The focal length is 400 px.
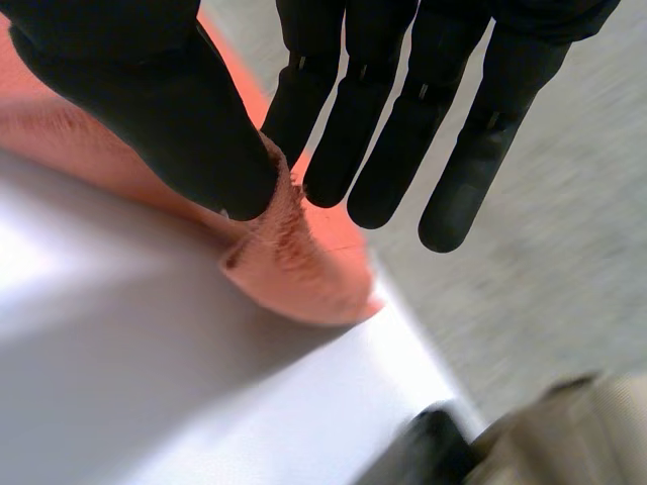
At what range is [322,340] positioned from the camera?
0.326 meters

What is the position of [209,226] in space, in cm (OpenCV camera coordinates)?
(-7.9, -0.9, 28.7)

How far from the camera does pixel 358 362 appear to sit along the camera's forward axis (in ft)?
1.157

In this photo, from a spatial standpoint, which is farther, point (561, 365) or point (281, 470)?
point (561, 365)

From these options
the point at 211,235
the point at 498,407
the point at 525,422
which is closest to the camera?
the point at 525,422

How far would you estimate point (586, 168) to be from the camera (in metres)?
0.460

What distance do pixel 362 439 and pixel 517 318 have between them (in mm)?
308

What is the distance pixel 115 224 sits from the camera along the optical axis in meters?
0.220

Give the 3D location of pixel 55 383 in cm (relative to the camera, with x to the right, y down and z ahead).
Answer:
(-10.1, 5.5, 15.0)

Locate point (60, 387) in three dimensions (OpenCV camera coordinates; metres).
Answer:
(-0.100, 0.057, 0.151)

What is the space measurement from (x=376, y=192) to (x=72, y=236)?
0.153 meters

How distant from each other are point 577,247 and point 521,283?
76mm

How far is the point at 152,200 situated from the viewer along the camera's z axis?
246 mm

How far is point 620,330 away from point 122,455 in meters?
0.525

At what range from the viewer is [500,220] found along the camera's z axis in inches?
19.73

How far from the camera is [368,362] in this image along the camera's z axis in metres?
0.369

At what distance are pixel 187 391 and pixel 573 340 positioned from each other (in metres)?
0.471

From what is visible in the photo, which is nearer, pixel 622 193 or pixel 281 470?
pixel 281 470

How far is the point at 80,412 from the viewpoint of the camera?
0.497ft

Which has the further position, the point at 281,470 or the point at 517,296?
the point at 517,296

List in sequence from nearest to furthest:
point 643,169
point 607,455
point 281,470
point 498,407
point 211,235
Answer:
1. point 607,455
2. point 281,470
3. point 211,235
4. point 643,169
5. point 498,407

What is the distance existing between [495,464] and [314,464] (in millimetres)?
111

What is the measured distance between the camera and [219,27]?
0.641 meters
